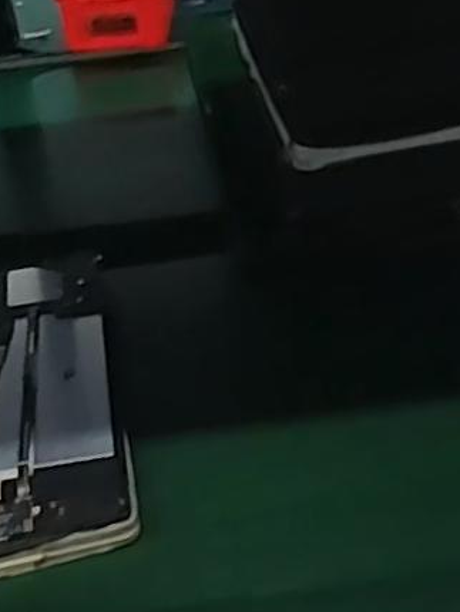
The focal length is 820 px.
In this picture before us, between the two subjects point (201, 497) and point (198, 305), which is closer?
point (201, 497)

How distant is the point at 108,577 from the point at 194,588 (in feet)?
0.168

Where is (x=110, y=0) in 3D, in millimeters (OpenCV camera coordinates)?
(-127, -322, 865)

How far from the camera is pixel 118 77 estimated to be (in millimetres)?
955

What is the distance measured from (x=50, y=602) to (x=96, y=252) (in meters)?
0.286

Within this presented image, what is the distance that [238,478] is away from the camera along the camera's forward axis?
56.5 cm

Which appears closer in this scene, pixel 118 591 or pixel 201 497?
pixel 118 591

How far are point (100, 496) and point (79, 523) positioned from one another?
2.0cm

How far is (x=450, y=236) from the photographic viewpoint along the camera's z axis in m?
0.635

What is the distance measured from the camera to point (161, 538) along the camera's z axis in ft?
1.675

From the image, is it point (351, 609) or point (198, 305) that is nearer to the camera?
point (351, 609)

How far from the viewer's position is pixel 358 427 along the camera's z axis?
0.606 m

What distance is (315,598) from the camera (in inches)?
19.05

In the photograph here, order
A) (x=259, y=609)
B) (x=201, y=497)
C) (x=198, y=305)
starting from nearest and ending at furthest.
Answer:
(x=259, y=609) < (x=201, y=497) < (x=198, y=305)

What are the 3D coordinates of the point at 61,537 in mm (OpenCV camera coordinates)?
(-99, 136, 478)

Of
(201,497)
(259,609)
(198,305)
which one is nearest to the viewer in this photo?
(259,609)

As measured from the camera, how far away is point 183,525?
0.521 metres

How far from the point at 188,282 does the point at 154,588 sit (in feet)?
0.875

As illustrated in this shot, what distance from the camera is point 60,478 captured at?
0.497 m

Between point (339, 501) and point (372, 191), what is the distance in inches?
9.60

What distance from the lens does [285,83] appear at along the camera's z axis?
61.7cm

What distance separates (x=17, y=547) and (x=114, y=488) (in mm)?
65

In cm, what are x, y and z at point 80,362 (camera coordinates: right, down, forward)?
(-10.4, 3.9, 56.7)
